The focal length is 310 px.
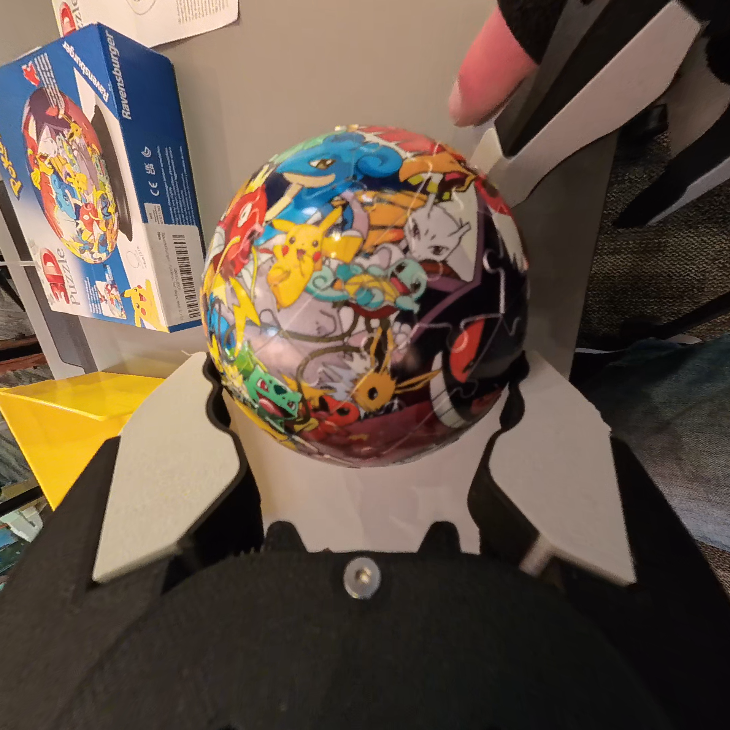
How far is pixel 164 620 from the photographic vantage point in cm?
4.4

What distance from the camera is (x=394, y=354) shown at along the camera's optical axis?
7.5 centimetres

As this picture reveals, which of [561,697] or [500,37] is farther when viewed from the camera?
[500,37]

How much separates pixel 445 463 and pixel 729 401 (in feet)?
0.678

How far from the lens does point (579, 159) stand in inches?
5.44

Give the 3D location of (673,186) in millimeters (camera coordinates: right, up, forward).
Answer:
(135, 78, 134)

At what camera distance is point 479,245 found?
77 millimetres

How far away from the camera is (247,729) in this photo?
1.42 inches

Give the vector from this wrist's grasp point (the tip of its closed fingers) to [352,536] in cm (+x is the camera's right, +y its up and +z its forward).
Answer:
(-1.3, -17.8, 15.6)

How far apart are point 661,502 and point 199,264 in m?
0.306

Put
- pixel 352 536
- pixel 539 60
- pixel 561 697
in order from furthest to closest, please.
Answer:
1. pixel 352 536
2. pixel 539 60
3. pixel 561 697

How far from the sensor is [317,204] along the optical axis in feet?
0.242

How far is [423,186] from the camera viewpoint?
0.075 m

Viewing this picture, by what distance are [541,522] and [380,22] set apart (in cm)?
22.9

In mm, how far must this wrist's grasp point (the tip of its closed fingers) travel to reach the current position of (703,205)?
830

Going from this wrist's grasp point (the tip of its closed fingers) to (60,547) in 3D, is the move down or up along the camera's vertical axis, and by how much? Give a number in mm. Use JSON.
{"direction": "down", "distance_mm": 44}

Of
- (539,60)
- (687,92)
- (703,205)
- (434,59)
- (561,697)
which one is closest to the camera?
(561,697)

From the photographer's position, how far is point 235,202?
0.089 m

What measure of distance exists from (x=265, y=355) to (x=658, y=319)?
88.7cm

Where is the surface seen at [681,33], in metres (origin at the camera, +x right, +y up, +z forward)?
(0.072, 0.075, 0.069)

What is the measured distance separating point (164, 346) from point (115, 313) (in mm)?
76

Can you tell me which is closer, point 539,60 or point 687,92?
point 539,60

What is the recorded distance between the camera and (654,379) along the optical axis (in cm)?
26.6

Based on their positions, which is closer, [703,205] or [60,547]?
[60,547]

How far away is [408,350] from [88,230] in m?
0.314

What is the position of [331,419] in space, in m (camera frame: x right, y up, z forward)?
(-0.009, -0.015, 0.083)

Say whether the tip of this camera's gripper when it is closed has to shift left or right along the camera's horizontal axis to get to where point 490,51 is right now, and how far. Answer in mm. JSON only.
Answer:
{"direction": "right", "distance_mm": 35}
